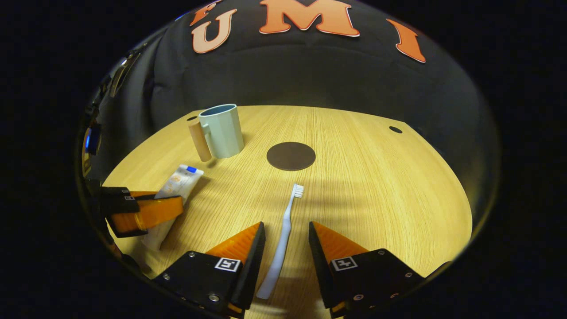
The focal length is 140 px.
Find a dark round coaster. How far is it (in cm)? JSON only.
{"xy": [290, 155], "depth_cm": 26.0}
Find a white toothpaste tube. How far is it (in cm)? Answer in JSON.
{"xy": [182, 182], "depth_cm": 16.4}
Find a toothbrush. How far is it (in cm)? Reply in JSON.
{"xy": [278, 258], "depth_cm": 11.3}
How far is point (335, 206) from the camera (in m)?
0.172
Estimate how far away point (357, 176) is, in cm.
21.4
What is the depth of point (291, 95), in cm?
49.4
